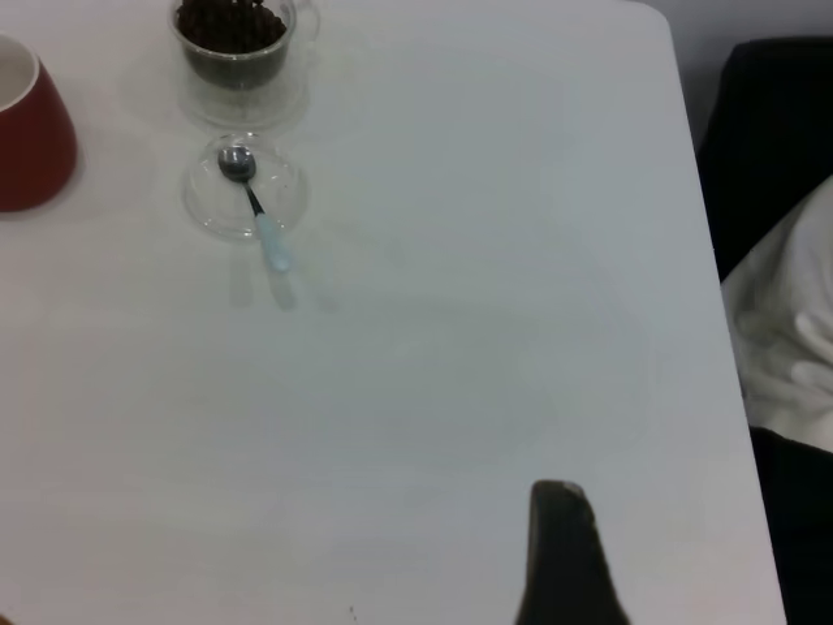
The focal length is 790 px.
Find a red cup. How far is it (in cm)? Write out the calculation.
Location: (39, 152)
Edge pixels: (39, 60), (39, 203)
Apparent size = 203 − 60 = 143 px
Real size ≈ 9.2 cm
Distance from the camera = focal length × real size ÷ apparent size = 790 × 9.2 ÷ 143 = 50.8 cm
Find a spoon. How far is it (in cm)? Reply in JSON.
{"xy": [236, 159], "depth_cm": 58.1}
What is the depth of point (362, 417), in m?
0.499
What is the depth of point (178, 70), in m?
0.637
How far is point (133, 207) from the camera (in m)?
0.563
